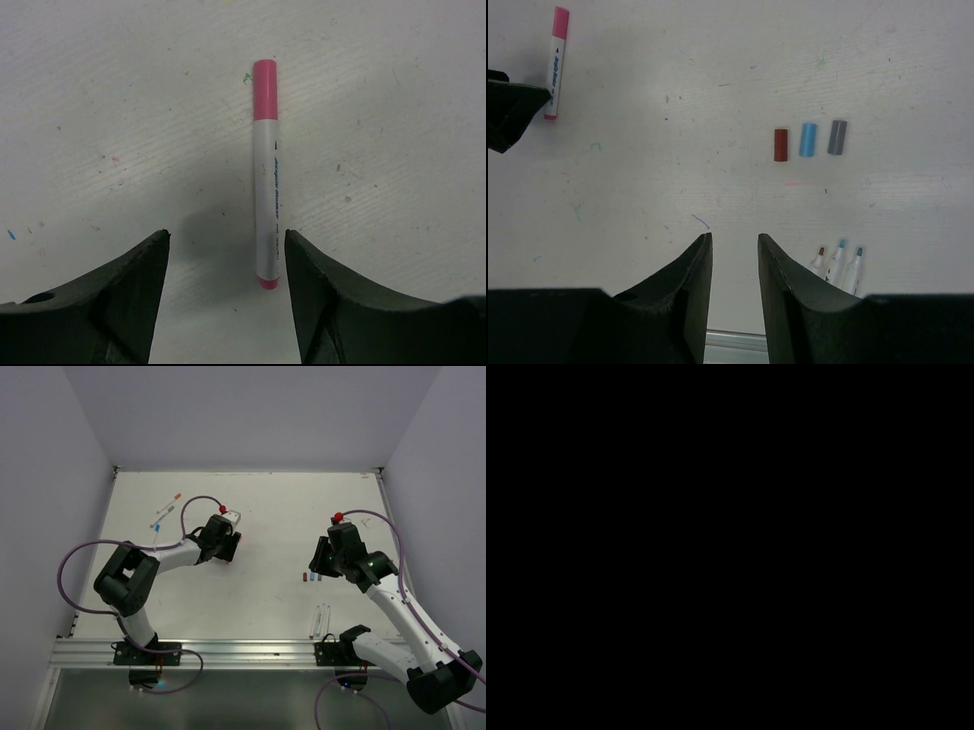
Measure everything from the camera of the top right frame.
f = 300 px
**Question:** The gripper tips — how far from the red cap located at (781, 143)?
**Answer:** 14.9cm

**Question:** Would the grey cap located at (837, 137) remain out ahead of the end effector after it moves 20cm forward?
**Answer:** no

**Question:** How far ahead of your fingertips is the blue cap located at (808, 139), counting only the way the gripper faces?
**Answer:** 12.4cm

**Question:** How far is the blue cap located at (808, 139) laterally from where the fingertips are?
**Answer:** 6.6cm to the right

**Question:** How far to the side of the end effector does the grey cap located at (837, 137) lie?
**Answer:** 9.0cm to the right

